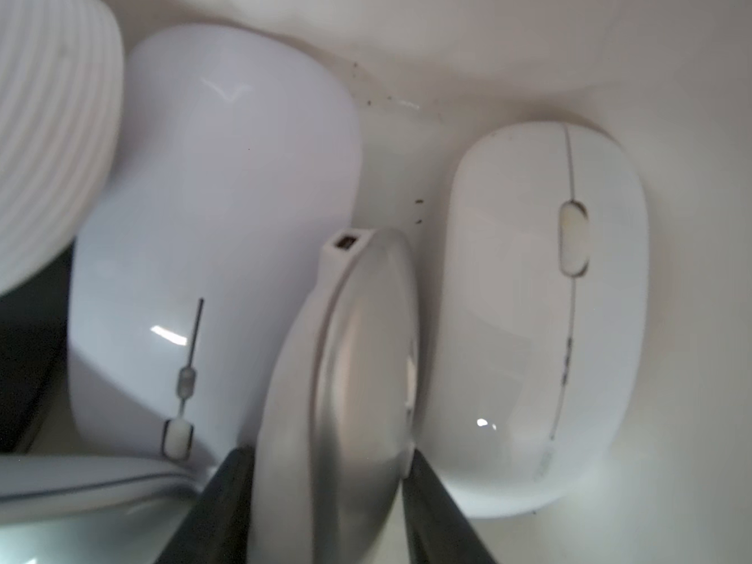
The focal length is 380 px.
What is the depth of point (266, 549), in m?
0.07
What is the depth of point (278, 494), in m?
0.07
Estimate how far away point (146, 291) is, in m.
0.07
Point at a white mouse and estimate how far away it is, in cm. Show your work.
Location: (532, 361)
Endpoints: (508, 515), (569, 124)
Size in the image = √((569 - 508)² + (515 - 124)²) = 396 px
Real size ≈ 9.2 cm
Distance from the camera = focal length · real size / size in the image = 380 · 9.2 / 396 = 8.8 cm
